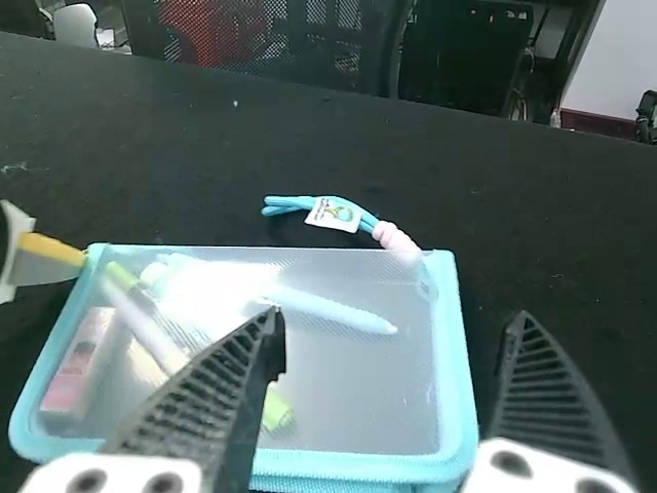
### camera to point <397, 109> longer than camera to point <348, 278>?
A: No
B: Yes
B

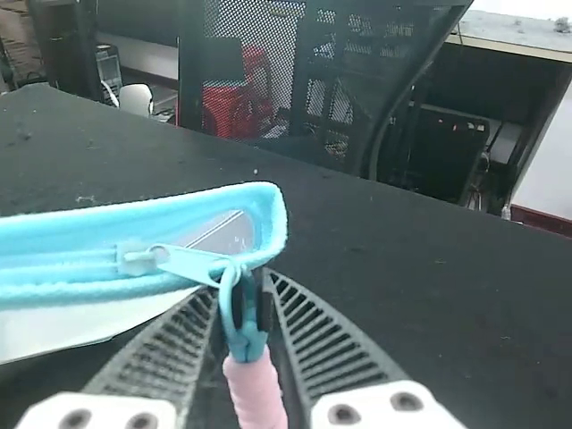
### camera to point <381, 366> longer than camera to point <303, 310>?
A: Yes
B: No
B

